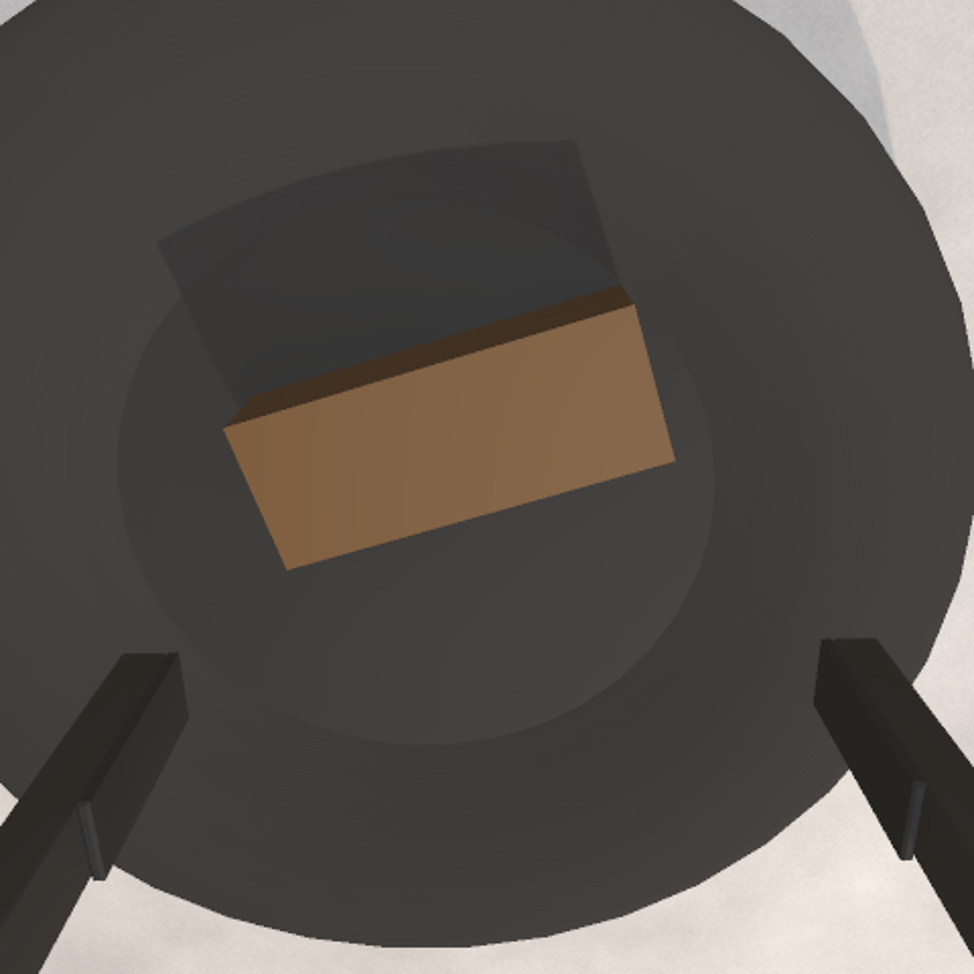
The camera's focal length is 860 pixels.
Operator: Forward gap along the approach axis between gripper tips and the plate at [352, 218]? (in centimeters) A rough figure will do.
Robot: around 7 centimeters
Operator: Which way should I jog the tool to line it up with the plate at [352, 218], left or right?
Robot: left
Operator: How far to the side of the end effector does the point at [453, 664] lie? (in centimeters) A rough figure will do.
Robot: left: 1 centimeter
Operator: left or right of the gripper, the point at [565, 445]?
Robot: right
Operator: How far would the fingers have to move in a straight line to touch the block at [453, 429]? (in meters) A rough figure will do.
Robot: around 0.05 meters
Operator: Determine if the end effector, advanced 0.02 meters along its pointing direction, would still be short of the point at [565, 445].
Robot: yes
